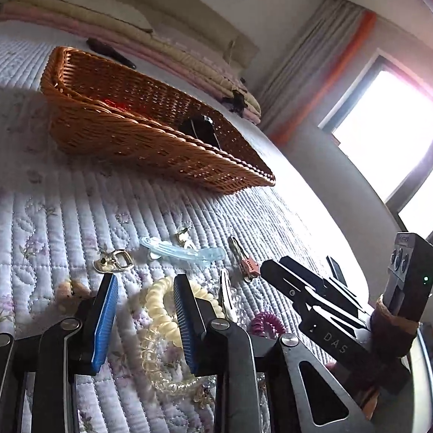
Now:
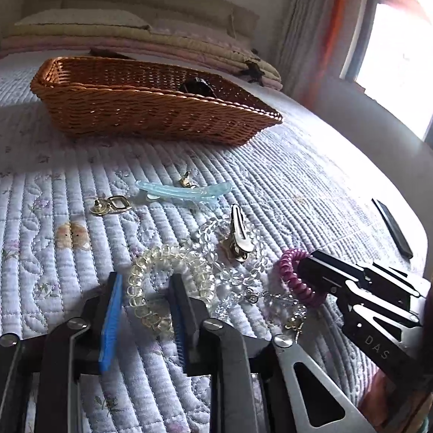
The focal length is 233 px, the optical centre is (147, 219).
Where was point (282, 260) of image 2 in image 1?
[256, 327]
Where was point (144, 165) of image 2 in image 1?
[143, 210]
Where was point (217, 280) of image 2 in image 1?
hidden
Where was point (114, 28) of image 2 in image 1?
[119, 23]
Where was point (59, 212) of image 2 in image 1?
[58, 263]
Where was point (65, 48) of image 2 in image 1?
[67, 30]
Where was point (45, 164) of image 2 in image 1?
[37, 186]
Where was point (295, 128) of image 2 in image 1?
hidden
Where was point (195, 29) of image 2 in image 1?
[195, 46]
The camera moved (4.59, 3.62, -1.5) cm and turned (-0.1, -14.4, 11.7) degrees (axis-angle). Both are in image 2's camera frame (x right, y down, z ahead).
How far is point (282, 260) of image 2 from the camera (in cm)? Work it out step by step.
Match in image 1: (256, 327)
Lens distortion: too large to triangulate
Depth ≈ 15.2 cm
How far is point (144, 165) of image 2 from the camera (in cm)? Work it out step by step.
Match in image 1: (143, 210)
Lens distortion: small
With the camera's turn undone = (143, 210) rotated by (0.1, 14.4, -11.7) degrees = (200, 204)
Parallax in x = 200 - 144 = 56 px
Pixels from centre = 200 - 147 = 53 px
Depth = (focal length * move right - pixels from centre * move ahead) / parallax = (233 * 4.59 - 53 * (-1.5)) / 56 = (1069.47 - (-79.5)) / 56 = 1148.97 / 56 = 20.5 cm
